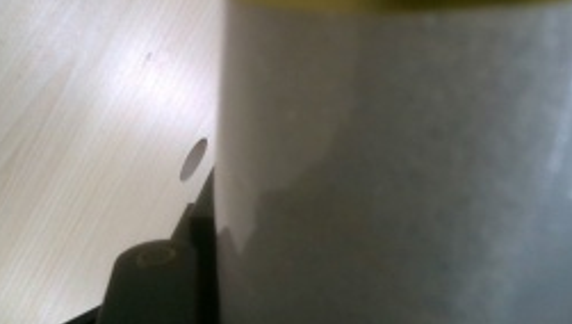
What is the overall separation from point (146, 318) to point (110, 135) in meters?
0.287

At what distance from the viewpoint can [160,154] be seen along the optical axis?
430mm

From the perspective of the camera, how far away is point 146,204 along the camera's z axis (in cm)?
45.8

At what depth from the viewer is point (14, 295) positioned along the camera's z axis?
1.035ft

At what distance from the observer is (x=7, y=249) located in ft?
0.929

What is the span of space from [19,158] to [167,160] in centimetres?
20.2

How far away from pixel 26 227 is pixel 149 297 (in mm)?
257

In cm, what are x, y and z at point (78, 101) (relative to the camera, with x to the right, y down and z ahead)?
(-11.4, -3.4, 27.8)

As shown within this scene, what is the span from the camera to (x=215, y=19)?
39.7 centimetres

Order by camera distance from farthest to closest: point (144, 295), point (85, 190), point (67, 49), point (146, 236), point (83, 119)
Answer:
1. point (146, 236)
2. point (85, 190)
3. point (83, 119)
4. point (67, 49)
5. point (144, 295)

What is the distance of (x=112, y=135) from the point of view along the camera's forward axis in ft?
1.095

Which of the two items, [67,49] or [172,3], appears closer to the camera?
[67,49]

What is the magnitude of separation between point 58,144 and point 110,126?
49 mm

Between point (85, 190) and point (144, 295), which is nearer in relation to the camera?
point (144, 295)

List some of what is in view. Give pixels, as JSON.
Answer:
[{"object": "bag", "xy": [422, 151]}]

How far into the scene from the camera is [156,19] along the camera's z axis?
312 mm

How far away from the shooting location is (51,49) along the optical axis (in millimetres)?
236

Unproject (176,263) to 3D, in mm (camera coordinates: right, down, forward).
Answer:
(-16, 15, 76)
